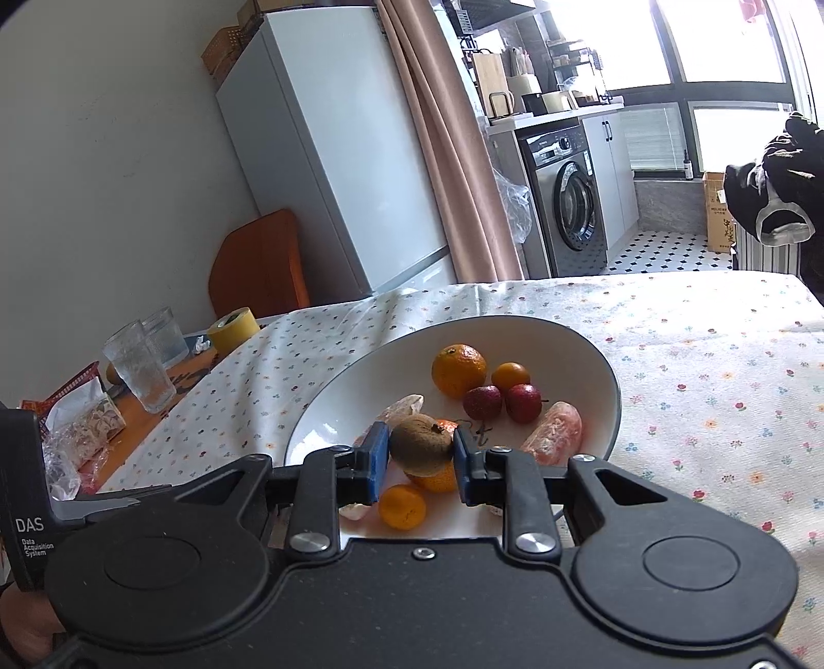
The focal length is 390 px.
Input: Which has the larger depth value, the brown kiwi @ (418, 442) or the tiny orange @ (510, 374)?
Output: the tiny orange
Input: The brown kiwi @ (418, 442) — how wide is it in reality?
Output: 2 centimetres
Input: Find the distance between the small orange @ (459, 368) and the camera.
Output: 26 centimetres
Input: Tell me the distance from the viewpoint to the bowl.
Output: 23 centimetres
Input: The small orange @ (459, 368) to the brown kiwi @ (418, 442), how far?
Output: 14 centimetres
